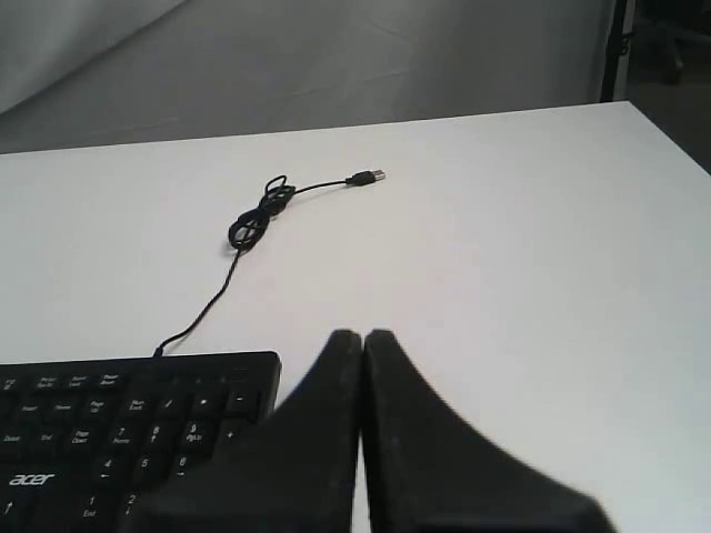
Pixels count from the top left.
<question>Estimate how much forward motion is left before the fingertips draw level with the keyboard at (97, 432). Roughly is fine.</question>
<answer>~13 centimetres</answer>
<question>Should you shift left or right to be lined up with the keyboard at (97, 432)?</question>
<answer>left</answer>
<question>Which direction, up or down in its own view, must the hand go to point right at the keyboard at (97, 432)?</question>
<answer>down</answer>
